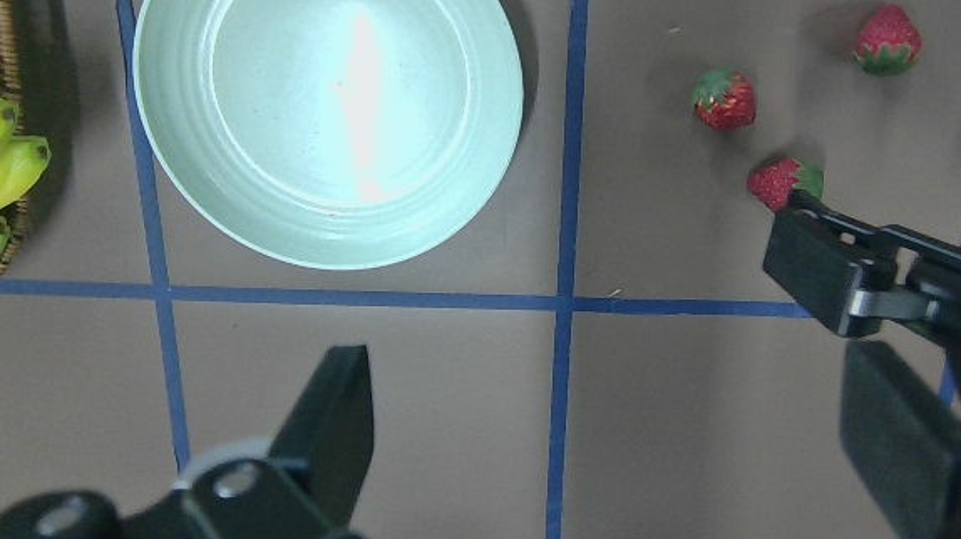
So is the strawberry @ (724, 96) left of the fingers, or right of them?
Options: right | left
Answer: right
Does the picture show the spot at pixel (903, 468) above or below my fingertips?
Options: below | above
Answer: below
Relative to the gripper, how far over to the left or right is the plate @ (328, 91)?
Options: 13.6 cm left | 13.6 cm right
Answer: 13.6 cm left
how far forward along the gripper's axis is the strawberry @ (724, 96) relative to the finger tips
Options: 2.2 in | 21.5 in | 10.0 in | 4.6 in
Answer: 10.0 in
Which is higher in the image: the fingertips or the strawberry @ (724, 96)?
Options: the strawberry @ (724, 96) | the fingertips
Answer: the strawberry @ (724, 96)
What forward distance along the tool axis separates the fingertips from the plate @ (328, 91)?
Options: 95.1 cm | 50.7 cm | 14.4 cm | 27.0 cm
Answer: 27.0 cm
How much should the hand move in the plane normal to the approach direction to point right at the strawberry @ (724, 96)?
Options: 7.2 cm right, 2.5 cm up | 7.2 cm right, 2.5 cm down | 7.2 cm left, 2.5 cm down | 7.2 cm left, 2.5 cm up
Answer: 7.2 cm right, 2.5 cm up
